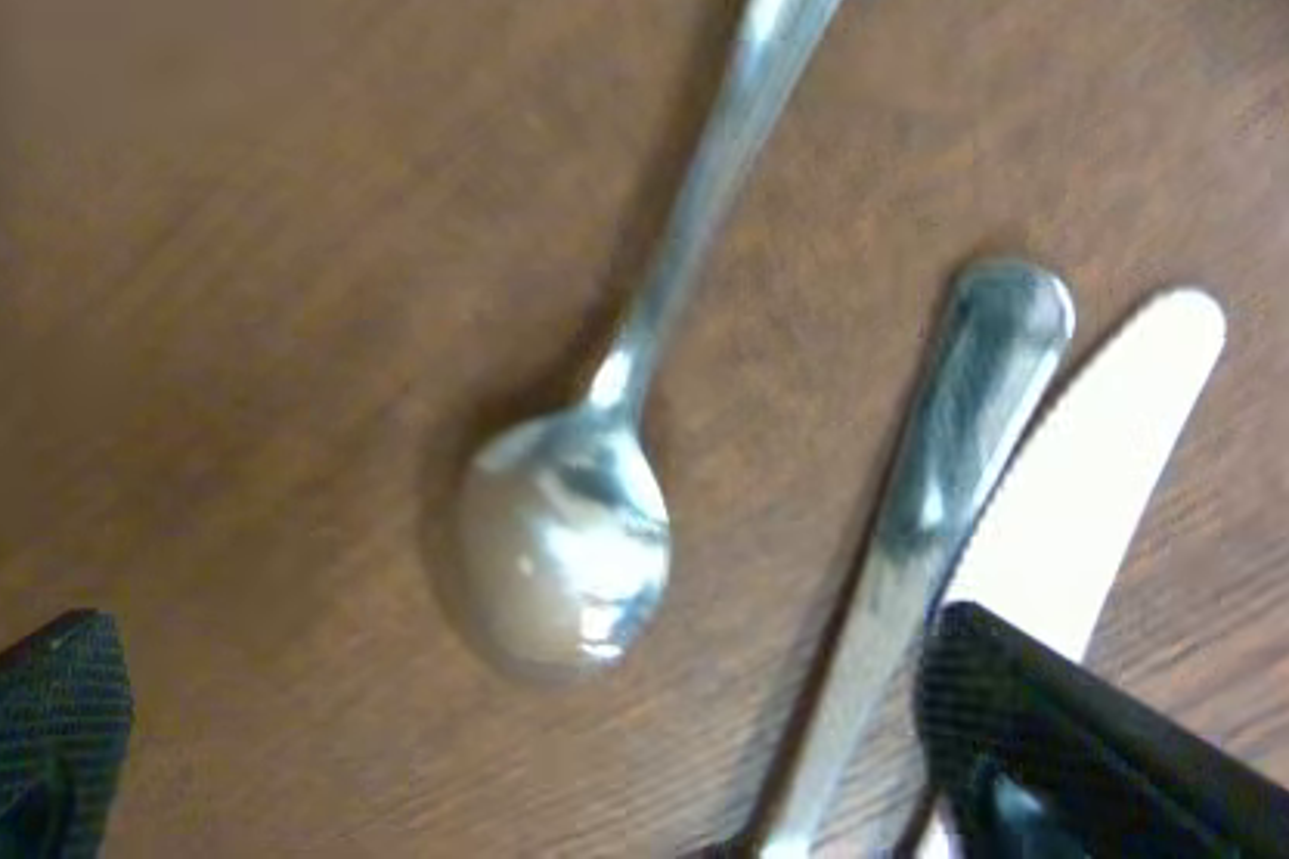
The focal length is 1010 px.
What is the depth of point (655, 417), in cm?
18.6
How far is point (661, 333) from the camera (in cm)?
18.3
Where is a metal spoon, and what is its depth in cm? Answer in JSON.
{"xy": [577, 538], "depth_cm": 18.9}
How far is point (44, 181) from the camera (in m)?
0.222
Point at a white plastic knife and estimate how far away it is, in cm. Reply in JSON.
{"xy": [1092, 472], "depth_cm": 16.1}
